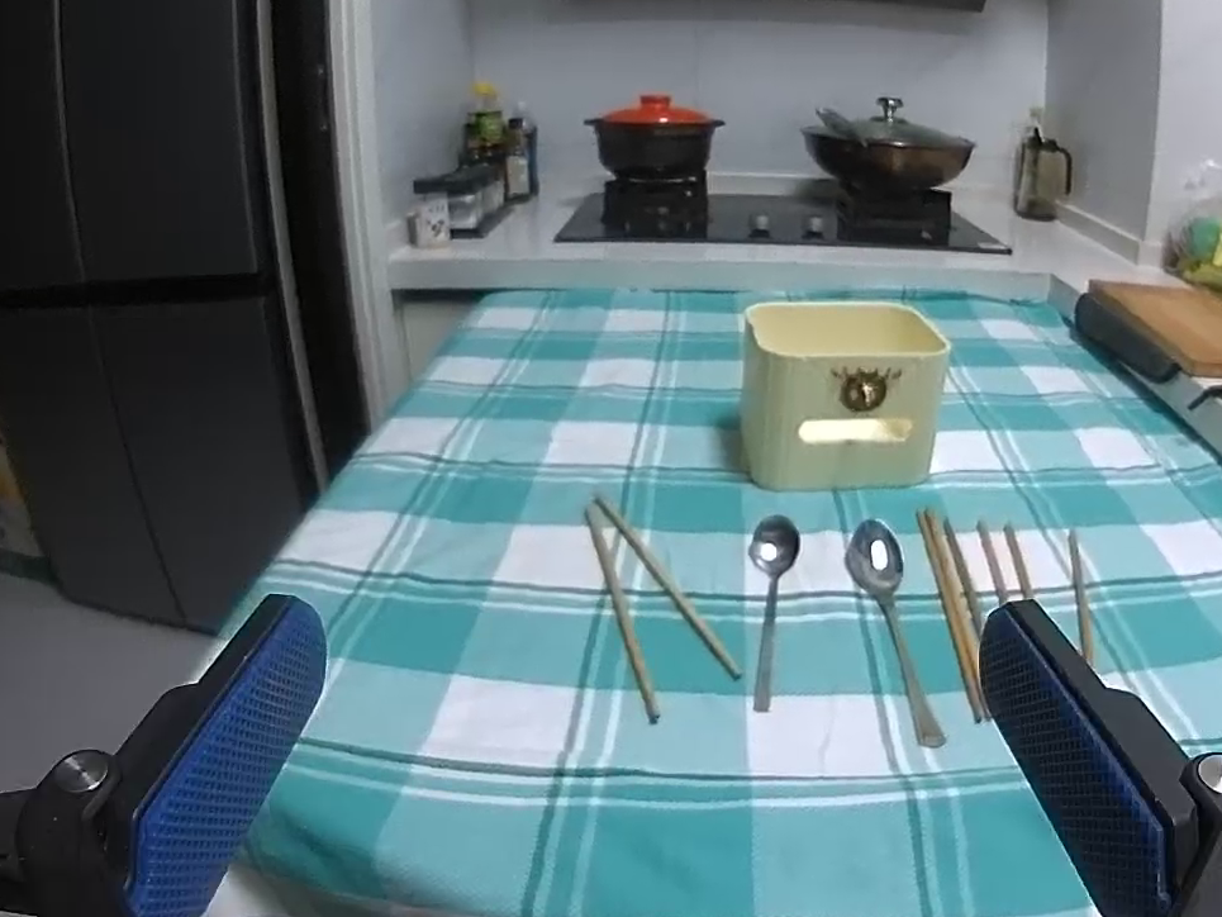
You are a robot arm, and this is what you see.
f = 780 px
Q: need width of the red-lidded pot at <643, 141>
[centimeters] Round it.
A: 20 cm.
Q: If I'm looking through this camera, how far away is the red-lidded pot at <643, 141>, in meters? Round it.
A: 1.31 m.
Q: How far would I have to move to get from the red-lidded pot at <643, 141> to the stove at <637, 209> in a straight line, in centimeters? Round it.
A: 12 cm.
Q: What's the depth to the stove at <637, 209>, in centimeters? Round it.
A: 134 cm.
